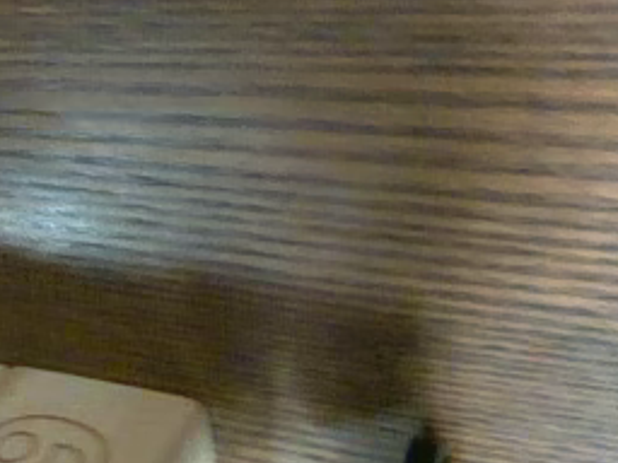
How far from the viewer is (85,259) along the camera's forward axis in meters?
0.097

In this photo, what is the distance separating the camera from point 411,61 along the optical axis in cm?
7.2

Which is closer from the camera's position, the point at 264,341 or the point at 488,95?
the point at 488,95

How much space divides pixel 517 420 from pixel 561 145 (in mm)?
33

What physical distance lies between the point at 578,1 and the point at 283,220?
0.119 feet

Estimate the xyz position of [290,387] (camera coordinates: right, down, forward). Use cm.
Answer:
(-0.2, 1.9, 9.6)

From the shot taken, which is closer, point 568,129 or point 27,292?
point 568,129

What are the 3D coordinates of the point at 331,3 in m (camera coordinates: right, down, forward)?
(0.002, -0.021, 0.072)

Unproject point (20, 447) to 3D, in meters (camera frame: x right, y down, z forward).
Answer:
(-0.036, 0.027, 0.096)

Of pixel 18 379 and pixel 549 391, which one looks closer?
pixel 549 391

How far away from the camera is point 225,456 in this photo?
0.347 feet

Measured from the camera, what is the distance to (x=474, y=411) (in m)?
0.089

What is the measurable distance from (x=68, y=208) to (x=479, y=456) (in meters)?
0.057

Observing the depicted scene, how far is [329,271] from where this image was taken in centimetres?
8.6

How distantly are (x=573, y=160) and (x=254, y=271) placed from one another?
37 mm

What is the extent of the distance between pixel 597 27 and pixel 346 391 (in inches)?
1.95

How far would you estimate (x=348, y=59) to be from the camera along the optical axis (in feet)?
0.243

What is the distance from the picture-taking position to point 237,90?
0.079 meters

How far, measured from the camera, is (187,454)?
98 mm

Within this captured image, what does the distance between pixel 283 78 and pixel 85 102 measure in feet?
0.077

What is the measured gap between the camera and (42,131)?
89 millimetres
